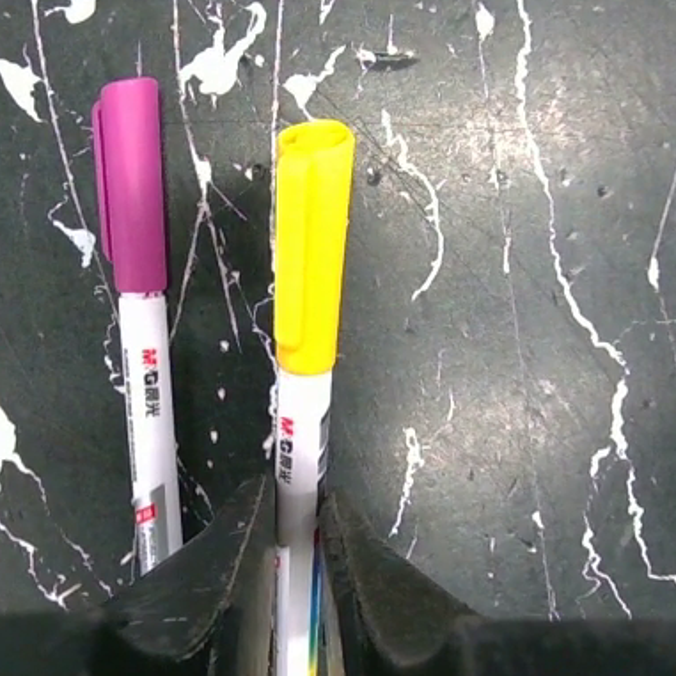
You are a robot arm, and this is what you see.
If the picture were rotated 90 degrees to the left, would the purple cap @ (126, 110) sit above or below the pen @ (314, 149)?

below

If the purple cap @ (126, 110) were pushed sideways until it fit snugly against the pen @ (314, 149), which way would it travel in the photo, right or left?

right

